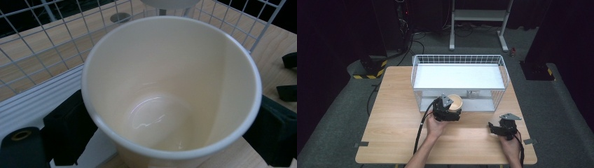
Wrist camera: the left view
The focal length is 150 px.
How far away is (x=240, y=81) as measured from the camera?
0.082 metres

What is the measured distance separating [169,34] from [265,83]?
8.55 inches

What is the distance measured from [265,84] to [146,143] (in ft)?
0.722

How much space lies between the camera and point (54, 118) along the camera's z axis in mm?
63

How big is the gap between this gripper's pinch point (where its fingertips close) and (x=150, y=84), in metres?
0.039

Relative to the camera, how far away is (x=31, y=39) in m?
0.320

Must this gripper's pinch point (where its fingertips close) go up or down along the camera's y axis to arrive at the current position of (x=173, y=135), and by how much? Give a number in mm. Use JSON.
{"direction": "down", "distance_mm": 37}

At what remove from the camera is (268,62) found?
0.265m

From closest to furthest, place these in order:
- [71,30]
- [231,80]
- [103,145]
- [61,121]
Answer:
[61,121], [231,80], [103,145], [71,30]

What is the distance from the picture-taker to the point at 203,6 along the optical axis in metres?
0.399

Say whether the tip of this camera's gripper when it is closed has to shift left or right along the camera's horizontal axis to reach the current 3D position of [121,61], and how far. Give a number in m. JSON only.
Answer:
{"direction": "left", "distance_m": 0.028}

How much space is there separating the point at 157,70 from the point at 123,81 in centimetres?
3.5

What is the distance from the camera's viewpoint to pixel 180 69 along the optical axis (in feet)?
0.430

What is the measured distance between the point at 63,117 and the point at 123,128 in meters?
0.075

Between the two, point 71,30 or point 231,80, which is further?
point 71,30

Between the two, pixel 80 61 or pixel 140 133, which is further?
pixel 80 61

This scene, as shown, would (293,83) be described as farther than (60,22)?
No

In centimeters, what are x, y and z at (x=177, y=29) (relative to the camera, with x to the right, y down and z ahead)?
(1.9, -3.6, 10.1)

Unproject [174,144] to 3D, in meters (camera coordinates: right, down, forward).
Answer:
(0.021, 0.050, 0.125)

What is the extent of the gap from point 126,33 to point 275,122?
89 millimetres

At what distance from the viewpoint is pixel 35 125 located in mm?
186

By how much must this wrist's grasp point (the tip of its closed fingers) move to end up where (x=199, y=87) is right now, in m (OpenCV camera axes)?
(0.032, -0.005, 0.011)

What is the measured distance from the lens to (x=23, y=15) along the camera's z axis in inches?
43.66

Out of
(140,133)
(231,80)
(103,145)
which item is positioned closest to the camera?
(231,80)

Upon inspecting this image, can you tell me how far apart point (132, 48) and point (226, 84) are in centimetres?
6.6

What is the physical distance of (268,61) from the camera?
10.54 inches

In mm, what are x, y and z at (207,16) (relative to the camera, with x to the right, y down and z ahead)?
(141, -164, 365)
